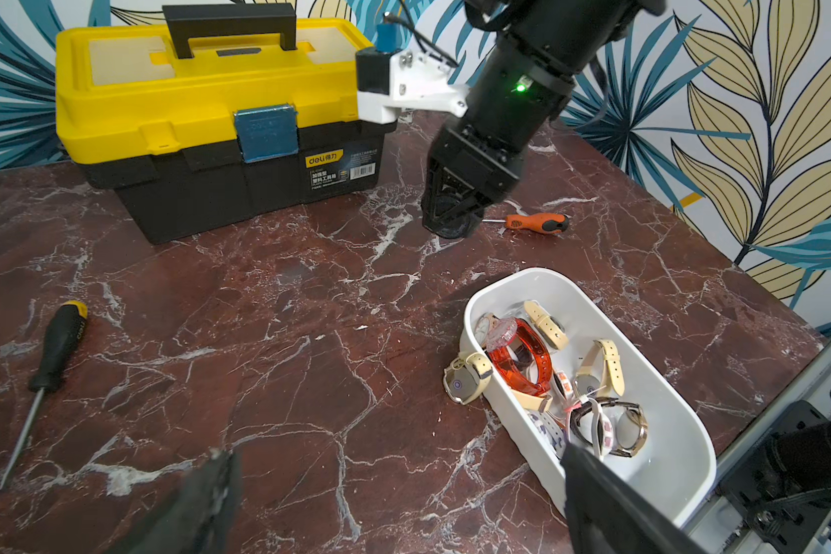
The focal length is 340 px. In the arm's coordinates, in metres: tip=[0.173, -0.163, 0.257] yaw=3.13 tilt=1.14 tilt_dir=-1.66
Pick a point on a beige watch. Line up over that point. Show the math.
Beige watch: pixel (463, 377)
Where the gripper would land: (349, 523)
Error right in the picture: about 0.106 m
Error up in the picture: about 0.116 m
Picture right, in the arm's axes = (cos(yaw), sin(yaw)) = (cos(3.13), sin(3.13)) = (-1.000, 0.012)
Picture up, in the arm's axes = (-sin(yaw), cos(yaw)) = (-0.012, -1.000)
Move = error right * picture right + error up * picture up = 0.106 * (-1.000, 0.012) + 0.116 * (-0.012, -1.000) = (-0.107, -0.115) m
Goal = tip + move = (0.173, -0.163) + (-0.107, -0.115) = (0.066, -0.278) m
Distance to move = sqrt((-0.107)^2 + (-0.115)^2) = 0.157 m
Lined up to begin with (within 0.02 m)? 0.157 >= 0.02, so no
